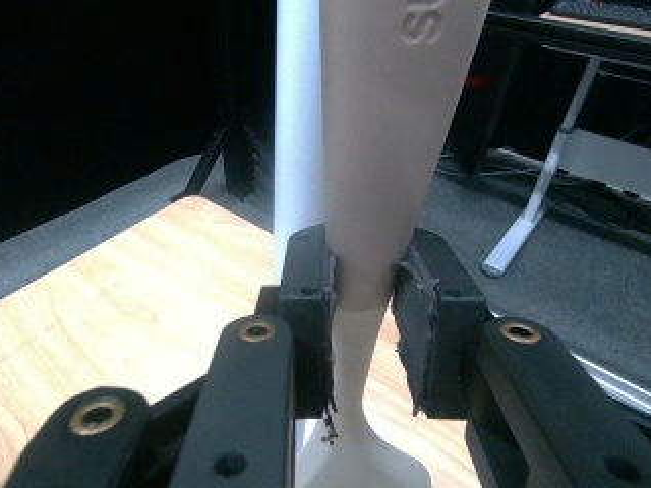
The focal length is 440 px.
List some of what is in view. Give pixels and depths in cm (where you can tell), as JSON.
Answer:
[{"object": "handle", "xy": [387, 131], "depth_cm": 6.9}, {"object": "pole", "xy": [298, 123]}]

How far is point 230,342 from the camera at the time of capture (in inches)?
2.68

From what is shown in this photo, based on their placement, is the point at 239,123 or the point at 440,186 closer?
the point at 239,123

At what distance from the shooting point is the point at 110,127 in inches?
50.78

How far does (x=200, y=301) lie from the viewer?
1.661ft

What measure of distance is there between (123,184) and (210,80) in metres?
0.452

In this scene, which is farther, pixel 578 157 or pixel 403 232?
pixel 578 157

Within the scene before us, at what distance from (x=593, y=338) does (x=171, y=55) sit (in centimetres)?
149.0

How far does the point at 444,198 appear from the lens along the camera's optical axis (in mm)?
1779

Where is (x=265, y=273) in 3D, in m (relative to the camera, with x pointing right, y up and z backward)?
(-0.074, -0.036, -0.546)

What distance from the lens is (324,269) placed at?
0.274 feet

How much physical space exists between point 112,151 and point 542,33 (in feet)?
3.844

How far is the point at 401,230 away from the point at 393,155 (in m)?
0.018

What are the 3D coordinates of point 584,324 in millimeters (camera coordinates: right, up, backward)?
(758, -235, -1298)

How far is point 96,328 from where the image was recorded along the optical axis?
18.44 inches

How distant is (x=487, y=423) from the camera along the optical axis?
7.4 centimetres

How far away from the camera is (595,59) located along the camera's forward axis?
126.0cm

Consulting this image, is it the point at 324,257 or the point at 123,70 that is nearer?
the point at 324,257
